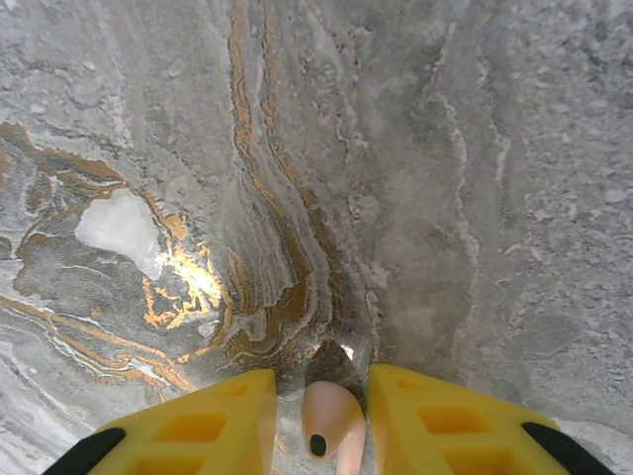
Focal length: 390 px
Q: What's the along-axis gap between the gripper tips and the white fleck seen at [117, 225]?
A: 1.0 cm from the fingertips.
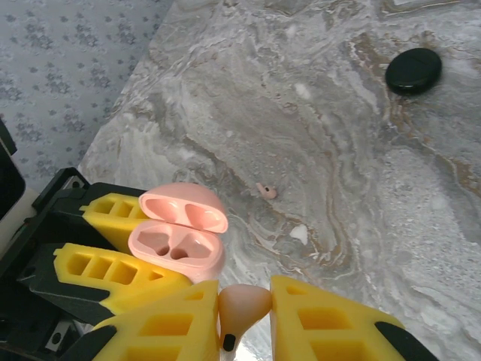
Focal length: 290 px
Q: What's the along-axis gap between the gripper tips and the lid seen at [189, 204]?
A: 5.6 cm from the fingertips.
